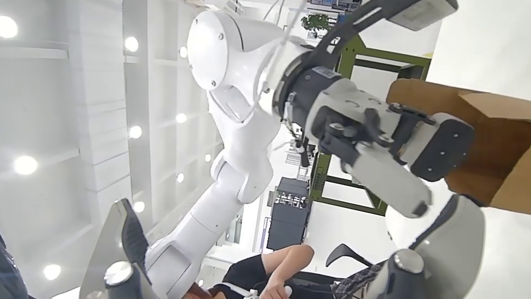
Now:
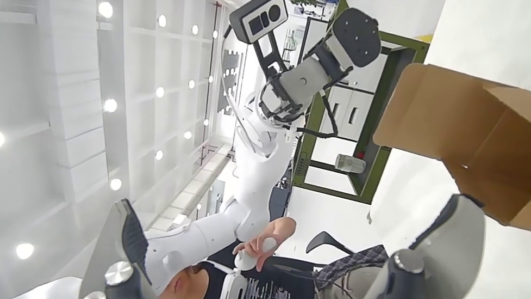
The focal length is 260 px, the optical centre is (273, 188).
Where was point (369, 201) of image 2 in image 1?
[384, 213]
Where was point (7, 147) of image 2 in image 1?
[39, 173]
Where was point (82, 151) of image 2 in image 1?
[109, 175]
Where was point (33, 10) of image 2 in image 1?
[65, 46]
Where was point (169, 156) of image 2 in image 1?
[189, 178]
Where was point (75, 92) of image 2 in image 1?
[104, 120]
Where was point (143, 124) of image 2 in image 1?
[165, 148]
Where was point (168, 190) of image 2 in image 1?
[188, 212]
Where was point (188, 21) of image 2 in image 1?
hidden
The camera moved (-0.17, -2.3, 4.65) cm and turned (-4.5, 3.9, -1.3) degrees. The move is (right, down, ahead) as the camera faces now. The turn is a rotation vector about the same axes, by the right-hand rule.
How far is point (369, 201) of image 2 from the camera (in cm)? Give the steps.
Match in image 1: (384, 213)
Lens distortion: small
Without the rotation = (384, 213) rotated by (4.5, -3.9, 1.3) degrees = (363, 194)
Parallax in y = 194 - 201 = -7 px, too small to triangulate
Depth by eye ≈ 115.4 cm
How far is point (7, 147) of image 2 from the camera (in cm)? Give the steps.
Match in image 1: (39, 173)
Lens distortion: too large to triangulate
Depth by eye ≈ 317.1 cm
